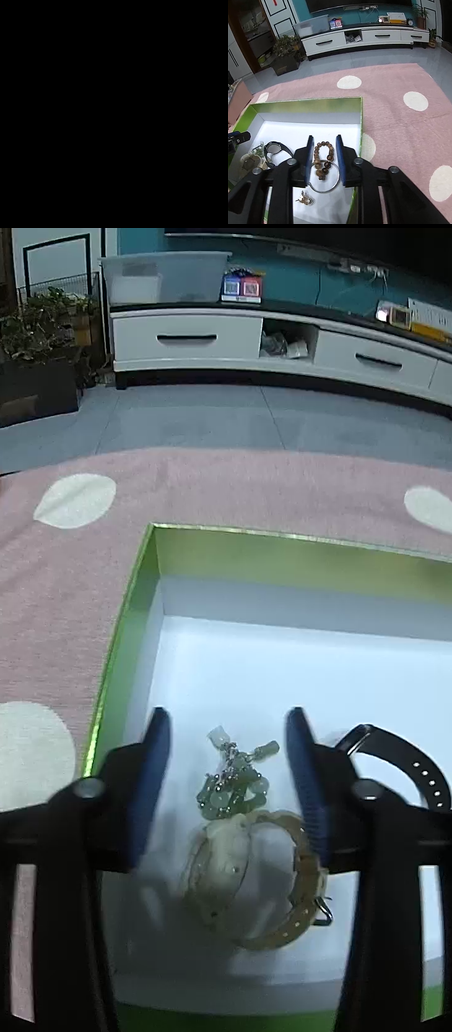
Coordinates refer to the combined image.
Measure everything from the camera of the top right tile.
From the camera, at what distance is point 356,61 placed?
1364 millimetres

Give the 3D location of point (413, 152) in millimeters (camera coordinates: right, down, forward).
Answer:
(136, 73, 176)

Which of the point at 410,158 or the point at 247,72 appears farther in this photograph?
the point at 247,72

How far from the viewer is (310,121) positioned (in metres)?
0.252

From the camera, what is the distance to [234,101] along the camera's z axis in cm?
31.6

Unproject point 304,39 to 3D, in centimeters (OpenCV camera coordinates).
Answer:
(-46.3, -99.7, 136.6)

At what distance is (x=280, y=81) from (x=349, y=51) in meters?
1.061

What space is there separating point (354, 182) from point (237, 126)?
284 mm

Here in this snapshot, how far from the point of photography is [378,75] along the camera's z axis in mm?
338

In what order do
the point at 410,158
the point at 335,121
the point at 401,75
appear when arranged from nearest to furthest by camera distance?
the point at 410,158
the point at 335,121
the point at 401,75

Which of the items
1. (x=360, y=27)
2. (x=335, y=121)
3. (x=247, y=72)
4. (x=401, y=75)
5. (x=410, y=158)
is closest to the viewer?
(x=410, y=158)

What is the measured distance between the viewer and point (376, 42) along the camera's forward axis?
4.659 ft

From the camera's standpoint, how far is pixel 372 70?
356 millimetres

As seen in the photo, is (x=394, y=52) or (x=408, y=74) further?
(x=394, y=52)

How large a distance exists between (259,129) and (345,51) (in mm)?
1622

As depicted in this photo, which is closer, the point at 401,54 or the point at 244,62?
the point at 401,54

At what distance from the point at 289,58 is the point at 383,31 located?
1.369 metres

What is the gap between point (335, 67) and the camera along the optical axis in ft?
4.456

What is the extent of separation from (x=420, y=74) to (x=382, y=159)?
1.006 ft

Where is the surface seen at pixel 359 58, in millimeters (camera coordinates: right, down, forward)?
(269, -684, 1416)

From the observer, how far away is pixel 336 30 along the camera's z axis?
1304 mm

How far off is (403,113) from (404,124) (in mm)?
28

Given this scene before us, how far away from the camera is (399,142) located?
0.197 metres
